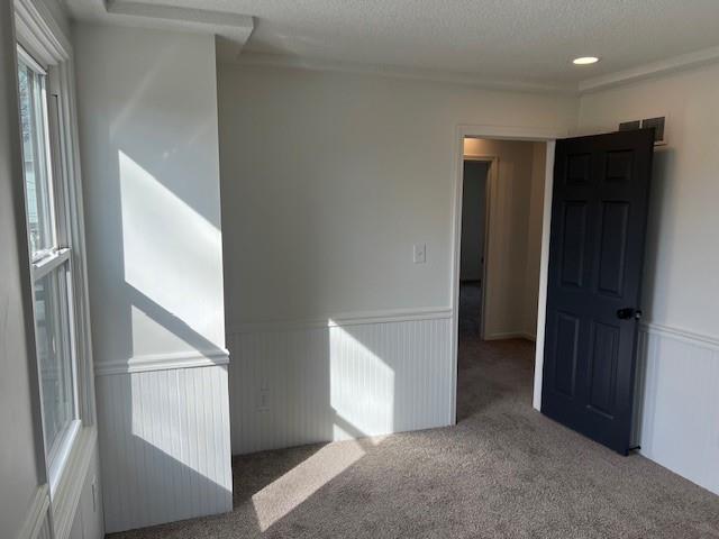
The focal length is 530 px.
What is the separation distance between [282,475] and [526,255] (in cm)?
384

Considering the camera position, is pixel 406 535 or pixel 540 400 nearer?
pixel 406 535

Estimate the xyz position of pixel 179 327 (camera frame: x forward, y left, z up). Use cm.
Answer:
(245, 83, -27)

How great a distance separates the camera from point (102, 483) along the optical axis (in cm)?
240

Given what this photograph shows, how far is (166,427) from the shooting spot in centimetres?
248

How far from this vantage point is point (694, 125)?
114 inches

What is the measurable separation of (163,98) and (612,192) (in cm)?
253

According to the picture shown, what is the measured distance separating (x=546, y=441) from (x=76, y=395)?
270 centimetres

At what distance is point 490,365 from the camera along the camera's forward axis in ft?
16.1

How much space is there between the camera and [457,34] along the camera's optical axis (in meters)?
2.46

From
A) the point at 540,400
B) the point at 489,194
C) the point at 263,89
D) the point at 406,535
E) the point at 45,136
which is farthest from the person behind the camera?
the point at 489,194

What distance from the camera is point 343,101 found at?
312cm

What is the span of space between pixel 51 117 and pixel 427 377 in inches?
101

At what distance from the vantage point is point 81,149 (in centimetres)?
222

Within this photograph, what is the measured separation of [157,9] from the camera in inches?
83.4

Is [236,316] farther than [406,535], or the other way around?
[236,316]

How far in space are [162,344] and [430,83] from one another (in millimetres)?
2180

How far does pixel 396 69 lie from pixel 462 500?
2.41 m

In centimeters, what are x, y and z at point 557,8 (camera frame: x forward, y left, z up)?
(210, -78, 103)

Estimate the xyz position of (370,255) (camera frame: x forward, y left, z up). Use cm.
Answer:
(329, -7, 9)

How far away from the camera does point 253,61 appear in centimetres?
286

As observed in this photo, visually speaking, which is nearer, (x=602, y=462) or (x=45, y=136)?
(x=45, y=136)

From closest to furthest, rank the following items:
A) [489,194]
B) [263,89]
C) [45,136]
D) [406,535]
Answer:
[45,136] → [406,535] → [263,89] → [489,194]
